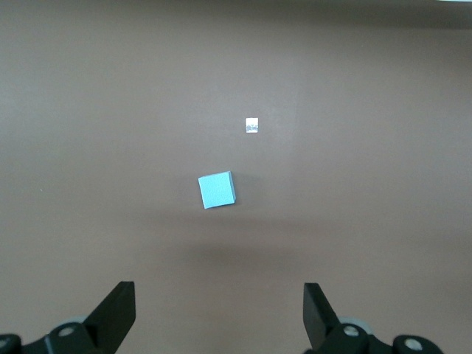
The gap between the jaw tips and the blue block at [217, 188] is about thirty-eight centimetres.
